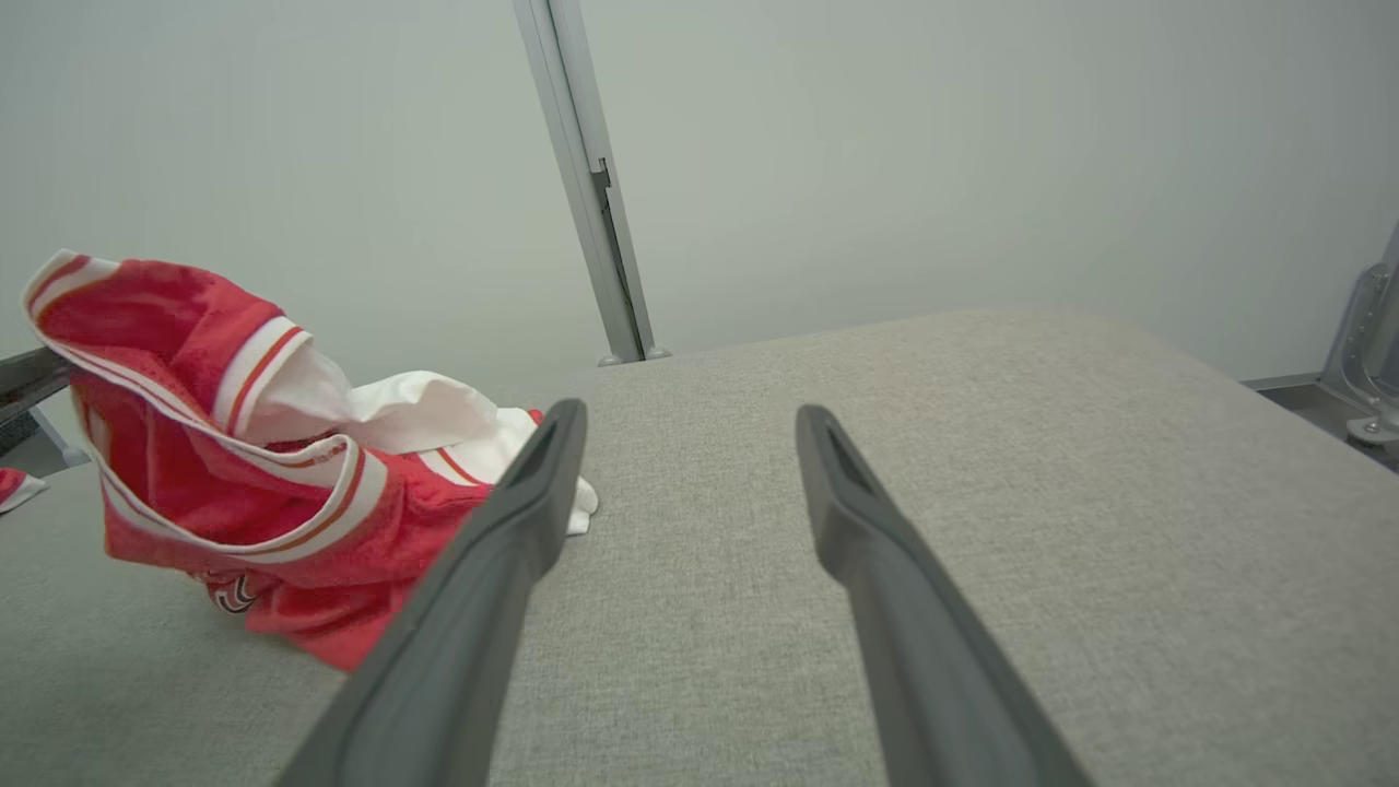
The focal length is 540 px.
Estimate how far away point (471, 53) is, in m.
0.588
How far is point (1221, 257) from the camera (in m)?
0.673
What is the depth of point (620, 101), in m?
0.608
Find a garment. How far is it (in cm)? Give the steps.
Location: (293, 482)
Edge pixels: (186, 571), (294, 325)
Apparent size = √((294 − 186)² + (571 − 325)²) = 269 px
Physical size ≈ 10.4 cm
Distance from the camera = focal length × physical size / apparent size = 540 × 10.4 / 269 = 20.9 cm
